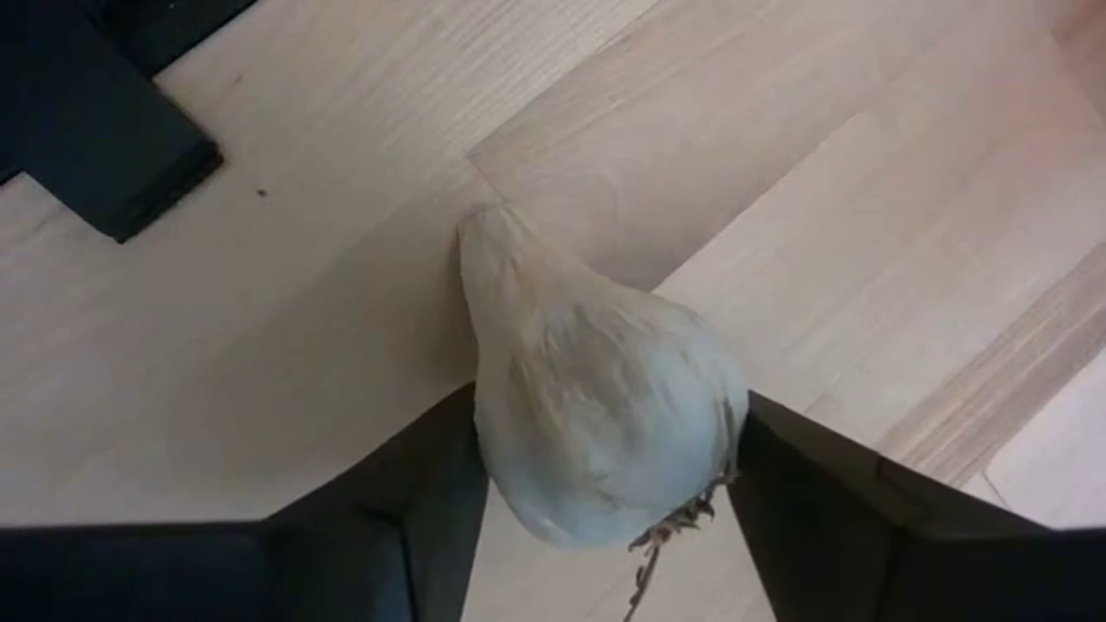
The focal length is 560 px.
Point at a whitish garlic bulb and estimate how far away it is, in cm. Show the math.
Location: (595, 406)
Opposite edges: (497, 483), (646, 293)
Apparent size = sqrt((646 - 497)^2 + (483 - 293)^2) = 241 px
Physical size: about 4.0 cm
Distance = focal length * physical size / apparent size = 560 * 4.0 / 241 = 9.3 cm
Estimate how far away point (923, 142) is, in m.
0.134
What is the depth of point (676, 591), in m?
0.130
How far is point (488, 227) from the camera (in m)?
0.110
